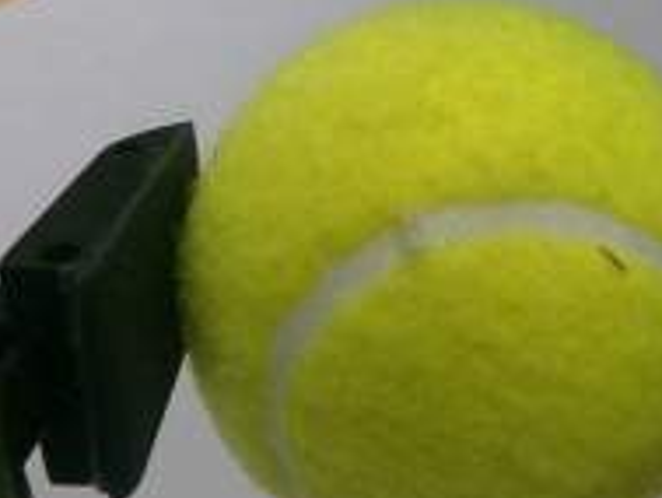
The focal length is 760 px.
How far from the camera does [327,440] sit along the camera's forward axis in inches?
3.18

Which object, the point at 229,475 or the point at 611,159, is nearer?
the point at 611,159

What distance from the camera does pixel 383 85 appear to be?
0.261 ft

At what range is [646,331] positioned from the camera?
7.3cm

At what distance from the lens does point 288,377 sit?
81 millimetres

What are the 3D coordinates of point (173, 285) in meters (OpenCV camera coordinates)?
(-0.020, 0.005, 0.099)

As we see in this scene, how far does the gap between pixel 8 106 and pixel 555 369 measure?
32.5cm

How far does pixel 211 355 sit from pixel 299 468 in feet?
0.056

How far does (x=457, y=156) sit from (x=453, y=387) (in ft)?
0.075

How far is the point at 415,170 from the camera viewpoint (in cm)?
7.5

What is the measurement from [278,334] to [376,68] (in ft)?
0.100

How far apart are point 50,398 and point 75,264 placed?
15 mm

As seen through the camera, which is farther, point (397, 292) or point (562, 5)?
point (562, 5)

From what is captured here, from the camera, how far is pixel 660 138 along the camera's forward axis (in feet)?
0.262

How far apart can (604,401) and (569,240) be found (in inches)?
0.66

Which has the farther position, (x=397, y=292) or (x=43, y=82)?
(x=43, y=82)

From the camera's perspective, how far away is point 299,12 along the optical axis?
39.5 centimetres

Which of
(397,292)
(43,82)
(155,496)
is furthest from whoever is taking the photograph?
(43,82)

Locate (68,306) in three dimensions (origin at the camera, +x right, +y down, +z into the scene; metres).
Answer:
(-0.026, 0.006, 0.077)

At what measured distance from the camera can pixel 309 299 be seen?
79 mm

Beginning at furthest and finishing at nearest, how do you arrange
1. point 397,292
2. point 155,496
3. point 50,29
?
point 50,29 > point 155,496 > point 397,292

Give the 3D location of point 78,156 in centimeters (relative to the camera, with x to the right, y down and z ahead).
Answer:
(-10.4, -3.9, 32.6)

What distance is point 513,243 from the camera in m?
0.071
